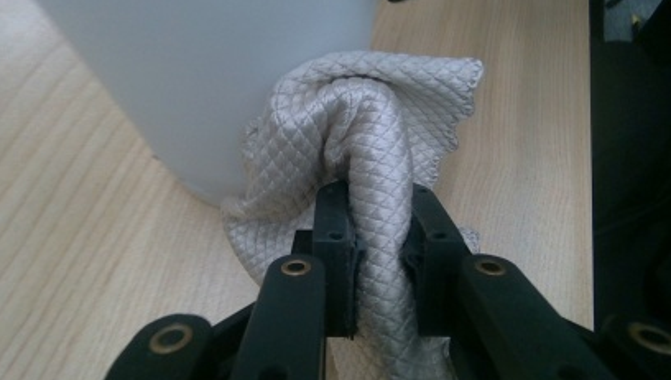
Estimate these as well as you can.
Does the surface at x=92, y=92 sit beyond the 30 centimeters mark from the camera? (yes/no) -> No.
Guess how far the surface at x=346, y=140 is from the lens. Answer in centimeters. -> About 8.9 centimeters from the camera.
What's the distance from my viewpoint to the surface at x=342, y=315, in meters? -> Depth: 0.075 meters.
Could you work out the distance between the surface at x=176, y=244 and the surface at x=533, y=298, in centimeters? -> roughly 12.6 centimeters
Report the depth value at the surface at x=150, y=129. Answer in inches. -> The camera is 4.2 inches from the surface at x=150, y=129.
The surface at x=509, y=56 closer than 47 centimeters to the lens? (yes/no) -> Yes.
